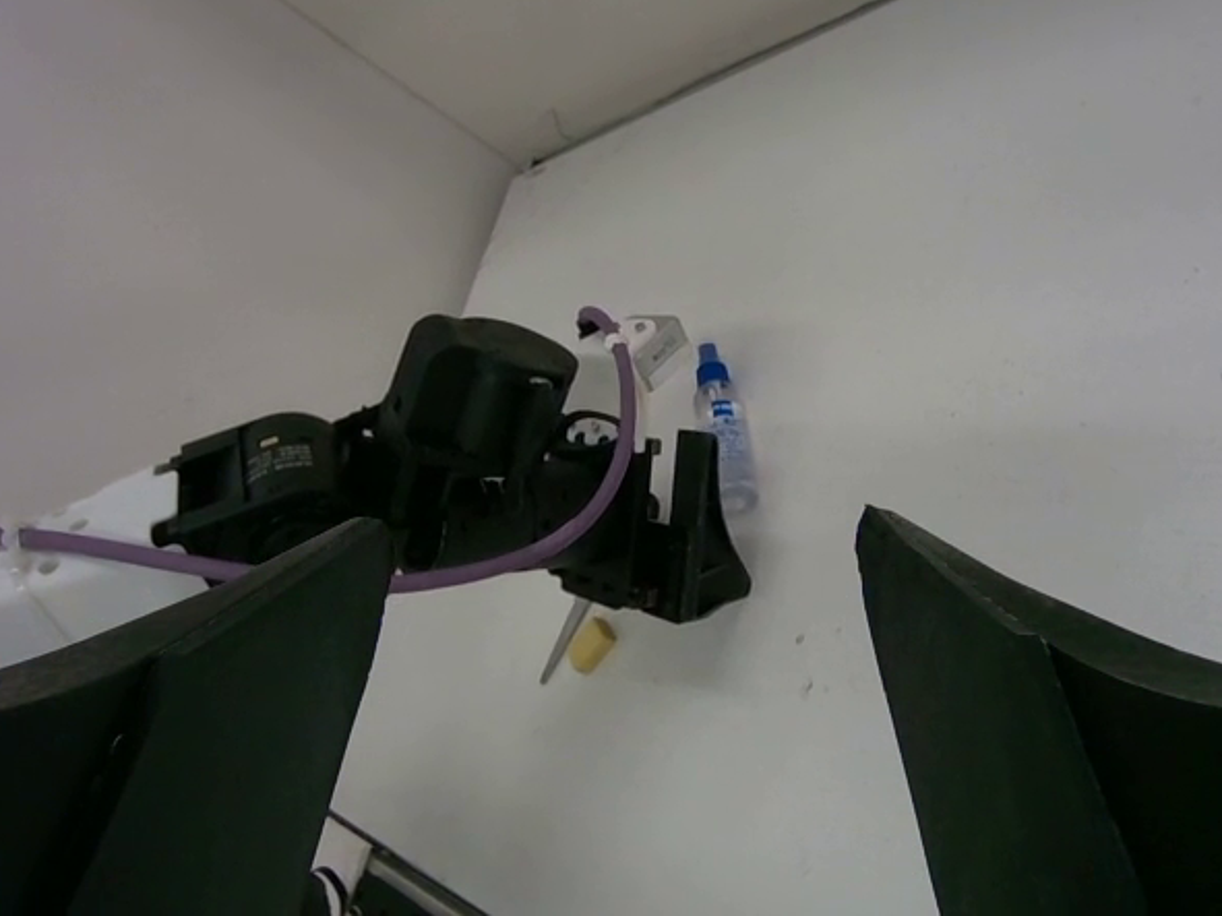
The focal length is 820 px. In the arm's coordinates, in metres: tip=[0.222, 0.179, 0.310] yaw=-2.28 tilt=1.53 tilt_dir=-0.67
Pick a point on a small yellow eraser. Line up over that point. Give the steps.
Small yellow eraser: pixel (594, 642)
Going straight down, the gripper lands at: (1136, 792)
Offset right in the picture ≈ -0.292 m
Offset up in the picture ≈ 0.137 m
Picture right, in the arm's axes = (cos(yaw), sin(yaw)) = (cos(-2.28), sin(-2.28)) = (-0.651, -0.759)
Picture up, in the arm's axes = (-sin(yaw), cos(yaw)) = (0.759, -0.651)
Move = offset right * picture right + offset up * picture up = -0.292 * (-0.651, -0.759) + 0.137 * (0.759, -0.651) = (0.294, 0.132) m
New position = tip + move = (0.222, 0.179) + (0.294, 0.132) = (0.516, 0.311) m
Length of the move = sqrt(0.294^2 + 0.132^2) = 0.322 m
Lined up already (within 0.02 m)? 0.322 >= 0.02, so no
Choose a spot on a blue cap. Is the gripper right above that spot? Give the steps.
Blue cap: pixel (714, 369)
Going straight down, the gripper lands at: (1136, 792)
Offset right in the picture ≈ -0.164 m
Offset up in the picture ≈ 0.291 m
Picture right, in the arm's axes = (cos(yaw), sin(yaw)) = (cos(-2.28), sin(-2.28)) = (-0.651, -0.759)
Picture up, in the arm's axes = (-sin(yaw), cos(yaw)) = (0.759, -0.651)
Move = offset right * picture right + offset up * picture up = -0.164 * (-0.651, -0.759) + 0.291 * (0.759, -0.651) = (0.328, -0.065) m
New position = tip + move = (0.222, 0.179) + (0.328, -0.065) = (0.550, 0.114) m
Length of the move = sqrt(0.328^2 + (-0.065)^2) = 0.334 m
Lined up (within 0.02 m)? 0.334 >= 0.02, so no
